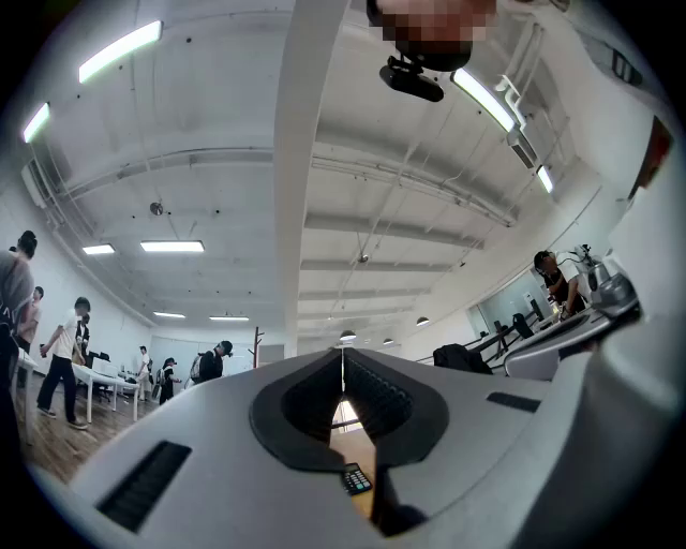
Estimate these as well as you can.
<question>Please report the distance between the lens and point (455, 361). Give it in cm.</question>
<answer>Looks like 103.3 cm.</answer>
